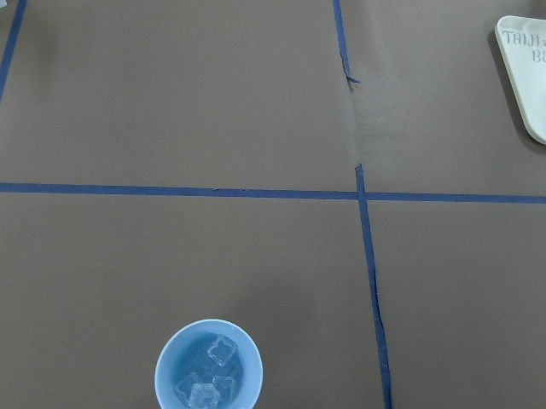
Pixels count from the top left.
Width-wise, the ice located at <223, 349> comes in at 1.9 centimetres.
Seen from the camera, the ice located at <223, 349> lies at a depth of 33.8 centimetres.
